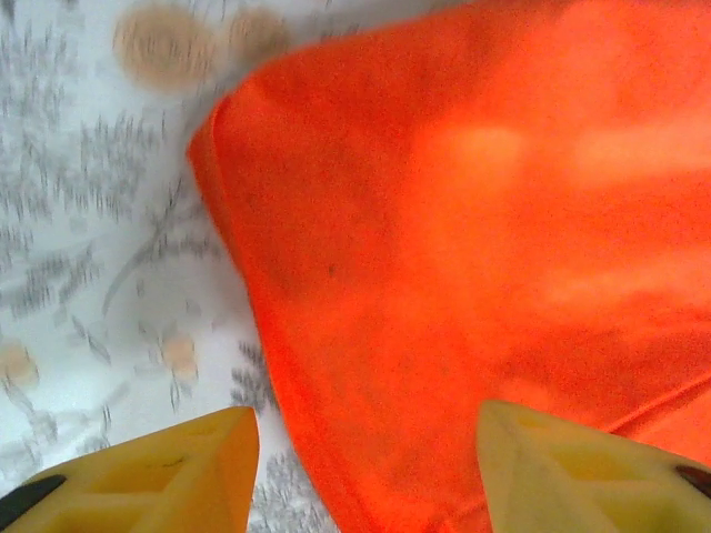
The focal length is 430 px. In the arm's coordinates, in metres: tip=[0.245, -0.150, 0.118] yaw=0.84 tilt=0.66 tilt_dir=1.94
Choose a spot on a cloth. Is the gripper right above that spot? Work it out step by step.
Cloth: pixel (458, 197)
Where the gripper would land: (290, 374)
Offset right in the image ≈ 0.081 m
Offset up in the image ≈ 0.083 m
Image right, in the arm's axes = (cos(yaw), sin(yaw)) = (cos(0.84), sin(0.84)) = (0.667, 0.745)
Image up, in the arm's axes = (-sin(yaw), cos(yaw)) = (-0.745, 0.667)
Move = offset right · image right + offset up · image up = 0.081 · (0.667, 0.745) + 0.083 · (-0.745, 0.667) = (-0.008, 0.116) m
Goal = tip + move = (0.245, -0.150) + (-0.008, 0.116) = (0.237, -0.034) m
Length of the move = √((-0.008)² + 0.116²) = 0.116 m
Lined up (within 0.02 m)? 0.116 ≥ 0.02, so no
